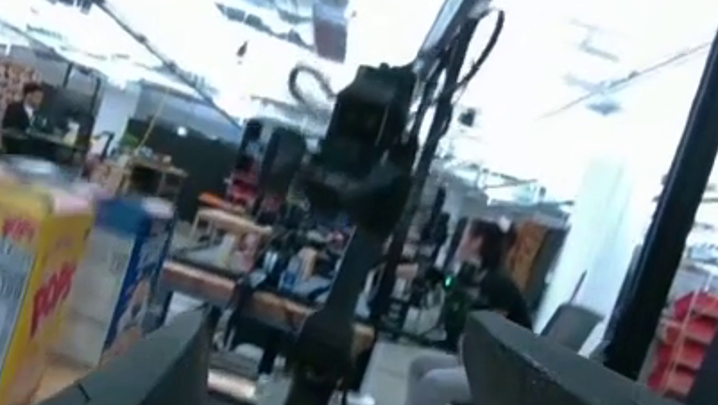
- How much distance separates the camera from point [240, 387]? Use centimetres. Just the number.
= 85.7
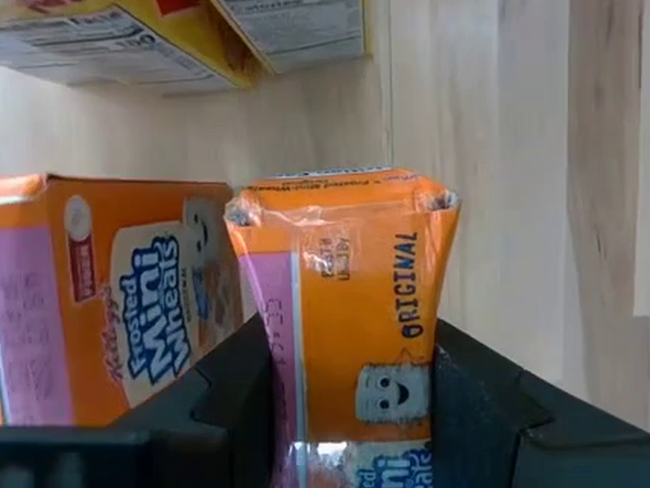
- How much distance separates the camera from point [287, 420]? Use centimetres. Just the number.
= 8.4
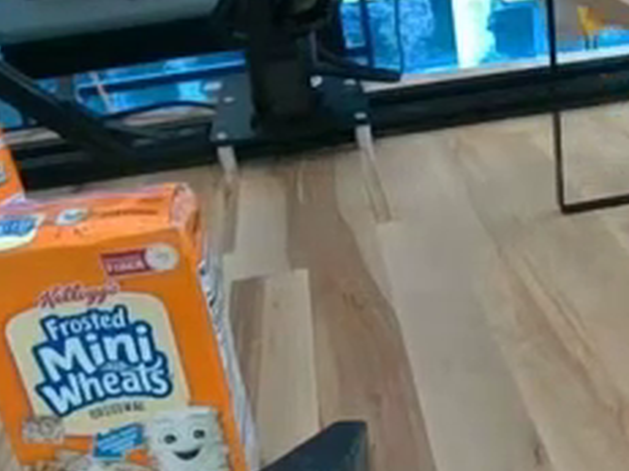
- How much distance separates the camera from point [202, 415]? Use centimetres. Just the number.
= 31.5
